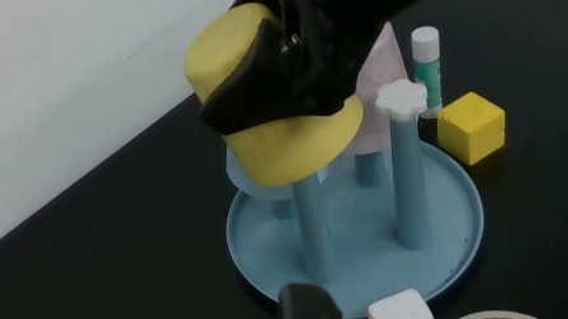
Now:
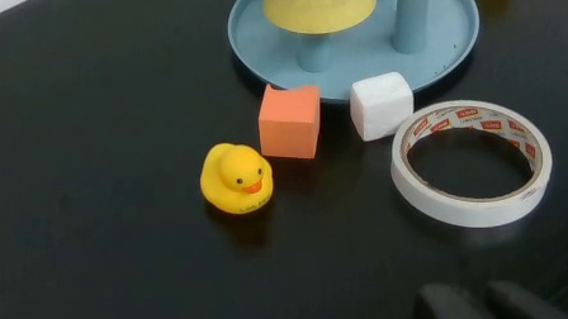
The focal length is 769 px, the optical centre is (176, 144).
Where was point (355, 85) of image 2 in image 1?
[372, 308]
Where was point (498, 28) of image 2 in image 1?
[502, 209]
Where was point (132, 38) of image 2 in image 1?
[131, 262]
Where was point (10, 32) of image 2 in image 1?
[5, 270]
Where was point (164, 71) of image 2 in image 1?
[169, 300]
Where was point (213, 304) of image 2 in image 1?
out of view
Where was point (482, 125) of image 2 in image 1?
out of view
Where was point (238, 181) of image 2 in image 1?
out of view
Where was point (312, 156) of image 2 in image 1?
out of view
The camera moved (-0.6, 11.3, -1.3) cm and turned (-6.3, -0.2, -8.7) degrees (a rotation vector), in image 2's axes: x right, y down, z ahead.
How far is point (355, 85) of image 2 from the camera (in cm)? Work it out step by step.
Same point in image 1: (372, 308)
Lens distortion: small
Without the rotation = (372, 308) rotated by (6.3, 0.2, 8.7) degrees = (351, 249)
Disparity in y = 249 − 85 = 164 px
Pixels from centre = 249 − 144 = 105 px
Depth = (focal length × move down − pixels from centre × move ahead) / disparity = (769 × 11.3 − 105 × (-1.3)) / 164 = (8689.7 − (-136.5)) / 164 = 8826.2 / 164 = 53.8 cm
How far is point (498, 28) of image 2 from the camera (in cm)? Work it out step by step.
Same point in image 1: (502, 209)
Lens distortion: small
Without the rotation = (502, 209) rotated by (6.3, 0.2, 8.7) degrees = (496, 173)
Disparity in y = 173 − 28 = 145 px
Pixels from centre = 173 − 144 = 29 px
Depth = (focal length × move down − pixels from centre × move ahead) / disparity = (769 × 11.3 − 29 × (-1.3)) / 145 = (8689.7 − (-37.7)) / 145 = 8727.4 / 145 = 60.2 cm
